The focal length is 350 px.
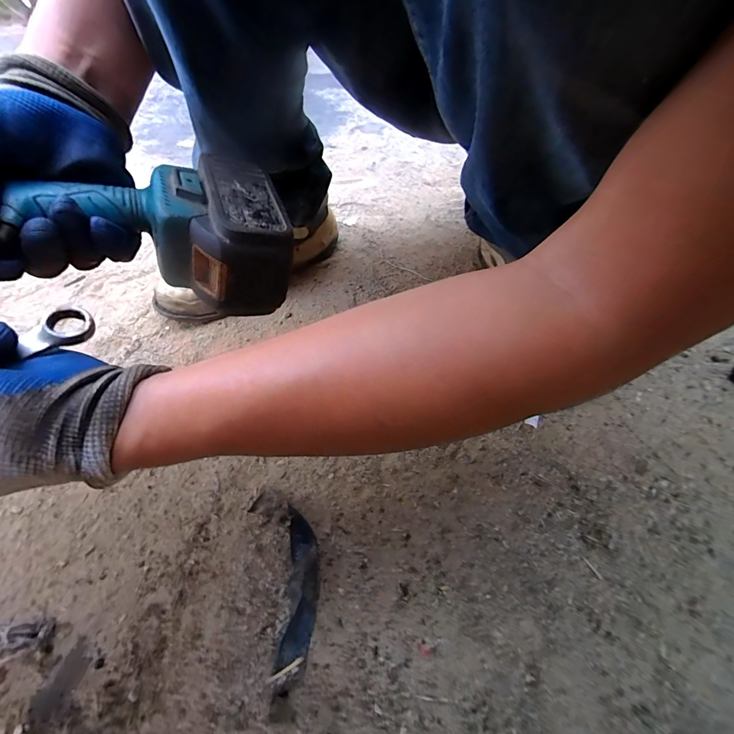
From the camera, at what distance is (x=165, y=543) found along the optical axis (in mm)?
256

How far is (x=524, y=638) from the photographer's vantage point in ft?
0.67

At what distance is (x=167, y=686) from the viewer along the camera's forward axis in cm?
19.9

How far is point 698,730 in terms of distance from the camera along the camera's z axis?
172 mm

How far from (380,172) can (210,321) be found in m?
0.57

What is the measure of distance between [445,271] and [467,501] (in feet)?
1.04

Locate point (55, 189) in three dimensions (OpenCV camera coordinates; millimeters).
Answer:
(-192, -110, 216)

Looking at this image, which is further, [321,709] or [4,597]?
[4,597]

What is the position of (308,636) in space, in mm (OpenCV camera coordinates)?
(-35, 162, 210)

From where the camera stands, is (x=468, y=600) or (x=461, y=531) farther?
(x=461, y=531)

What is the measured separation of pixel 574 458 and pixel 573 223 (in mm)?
197

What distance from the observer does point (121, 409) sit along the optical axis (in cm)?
15.2

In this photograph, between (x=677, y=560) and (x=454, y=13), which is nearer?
(x=454, y=13)

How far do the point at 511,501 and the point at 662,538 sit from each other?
0.10 m

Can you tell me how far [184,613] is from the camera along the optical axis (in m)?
0.22

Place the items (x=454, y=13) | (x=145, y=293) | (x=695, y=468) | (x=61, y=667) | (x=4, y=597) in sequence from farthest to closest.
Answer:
(x=145, y=293) > (x=695, y=468) > (x=4, y=597) > (x=61, y=667) > (x=454, y=13)

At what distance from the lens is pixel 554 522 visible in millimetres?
244

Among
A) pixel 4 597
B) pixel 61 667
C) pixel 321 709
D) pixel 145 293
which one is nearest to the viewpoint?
pixel 321 709

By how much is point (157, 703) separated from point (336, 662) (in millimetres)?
100

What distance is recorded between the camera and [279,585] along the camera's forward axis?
0.23 metres

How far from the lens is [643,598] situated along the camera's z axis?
21.1cm

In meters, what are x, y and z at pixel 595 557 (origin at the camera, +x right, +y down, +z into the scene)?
(0.148, 0.123, 0.228)

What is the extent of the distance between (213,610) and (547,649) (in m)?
0.20
